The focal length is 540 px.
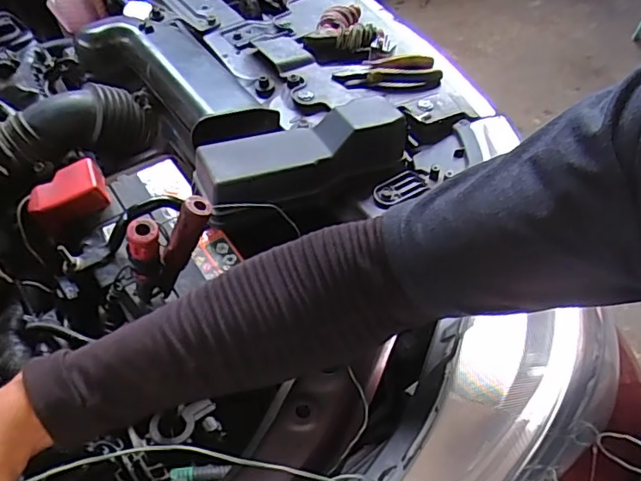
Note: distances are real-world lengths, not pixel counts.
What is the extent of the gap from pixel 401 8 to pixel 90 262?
2.31 m

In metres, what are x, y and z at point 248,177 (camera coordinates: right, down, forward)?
(-0.068, -0.060, 0.506)

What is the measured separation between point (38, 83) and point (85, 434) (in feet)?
2.13

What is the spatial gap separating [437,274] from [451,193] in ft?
0.17

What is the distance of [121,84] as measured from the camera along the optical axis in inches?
26.42

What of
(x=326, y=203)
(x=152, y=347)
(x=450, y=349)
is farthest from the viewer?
(x=326, y=203)

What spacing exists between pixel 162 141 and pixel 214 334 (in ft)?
1.36

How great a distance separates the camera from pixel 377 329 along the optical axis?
0.35m

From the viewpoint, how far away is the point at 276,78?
0.70m

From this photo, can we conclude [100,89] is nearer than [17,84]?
Yes

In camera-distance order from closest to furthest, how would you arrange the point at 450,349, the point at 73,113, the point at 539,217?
1. the point at 539,217
2. the point at 450,349
3. the point at 73,113

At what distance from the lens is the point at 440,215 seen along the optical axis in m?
0.32

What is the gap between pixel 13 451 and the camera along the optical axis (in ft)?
0.93

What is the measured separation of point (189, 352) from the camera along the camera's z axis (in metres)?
0.32

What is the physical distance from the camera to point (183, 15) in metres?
0.80

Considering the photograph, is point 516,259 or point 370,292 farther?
point 370,292

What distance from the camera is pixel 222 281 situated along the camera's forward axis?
0.34m

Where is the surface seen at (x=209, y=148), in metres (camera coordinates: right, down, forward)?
(-0.111, -0.092, 0.540)

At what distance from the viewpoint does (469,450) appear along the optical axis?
41.1cm

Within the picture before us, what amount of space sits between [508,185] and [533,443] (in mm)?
191

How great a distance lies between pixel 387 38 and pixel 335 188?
315mm

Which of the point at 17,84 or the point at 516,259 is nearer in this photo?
the point at 516,259

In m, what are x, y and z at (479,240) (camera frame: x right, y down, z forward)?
(0.090, 0.000, 0.303)
